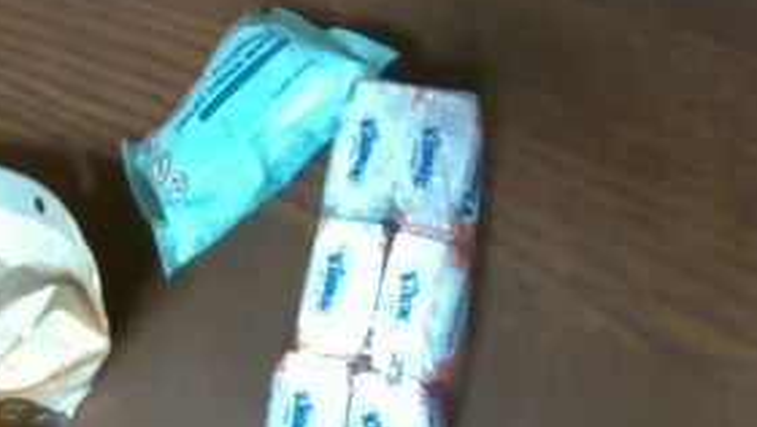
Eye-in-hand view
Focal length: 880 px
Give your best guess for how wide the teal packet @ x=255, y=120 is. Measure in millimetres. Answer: 57mm.
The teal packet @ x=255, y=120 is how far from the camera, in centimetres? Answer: 36.8cm.
